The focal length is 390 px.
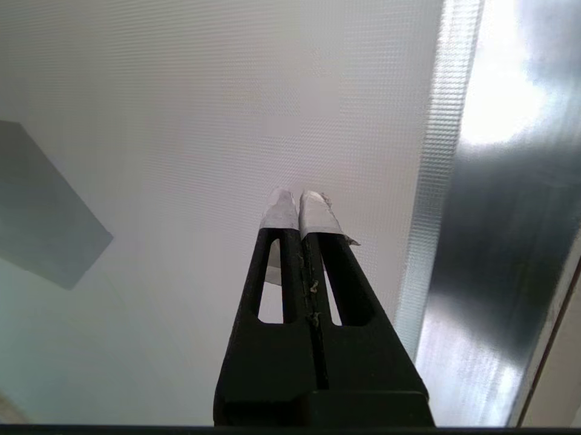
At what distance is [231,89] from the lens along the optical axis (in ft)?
0.642

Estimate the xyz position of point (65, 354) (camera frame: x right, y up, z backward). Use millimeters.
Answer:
(-223, -136, -371)

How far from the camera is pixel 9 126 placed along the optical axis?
0.896ft

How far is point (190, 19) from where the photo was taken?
0.623 ft

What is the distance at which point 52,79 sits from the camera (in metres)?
0.241

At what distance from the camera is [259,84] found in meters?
0.190

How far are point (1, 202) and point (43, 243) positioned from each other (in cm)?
5.3

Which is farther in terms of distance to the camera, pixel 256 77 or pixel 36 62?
pixel 36 62

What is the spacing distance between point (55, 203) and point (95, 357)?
0.156m

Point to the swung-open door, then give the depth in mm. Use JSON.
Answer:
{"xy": [165, 121], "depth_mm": 217}

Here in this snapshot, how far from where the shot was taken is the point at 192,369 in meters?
0.301

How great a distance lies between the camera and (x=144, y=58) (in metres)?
0.208

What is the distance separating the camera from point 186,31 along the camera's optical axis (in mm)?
193

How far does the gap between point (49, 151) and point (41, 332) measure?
0.213 meters

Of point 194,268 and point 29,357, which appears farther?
point 29,357

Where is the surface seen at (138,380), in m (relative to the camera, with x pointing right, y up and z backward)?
(-0.136, -0.146, -0.337)

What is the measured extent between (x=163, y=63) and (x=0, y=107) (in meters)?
0.156

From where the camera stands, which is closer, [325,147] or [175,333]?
[325,147]
